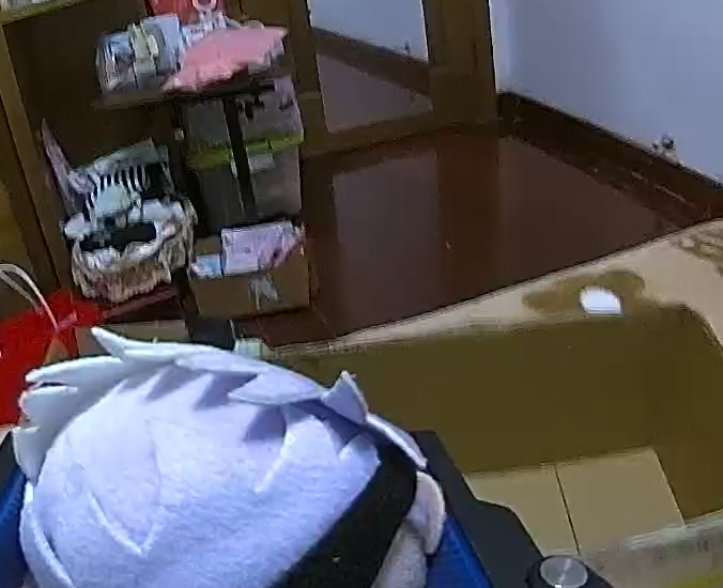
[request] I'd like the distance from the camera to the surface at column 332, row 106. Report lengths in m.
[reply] 2.09 m
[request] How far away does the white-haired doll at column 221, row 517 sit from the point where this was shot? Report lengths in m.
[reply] 0.08 m
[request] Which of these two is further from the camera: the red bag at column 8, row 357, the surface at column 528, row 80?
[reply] the surface at column 528, row 80
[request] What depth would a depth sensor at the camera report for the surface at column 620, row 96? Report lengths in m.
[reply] 1.75 m
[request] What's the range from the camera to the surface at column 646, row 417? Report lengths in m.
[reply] 0.37 m
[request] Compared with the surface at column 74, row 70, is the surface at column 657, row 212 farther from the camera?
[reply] yes
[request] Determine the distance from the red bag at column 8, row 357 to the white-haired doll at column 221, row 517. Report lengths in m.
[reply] 0.85 m
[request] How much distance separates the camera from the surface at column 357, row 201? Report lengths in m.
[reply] 1.85 m
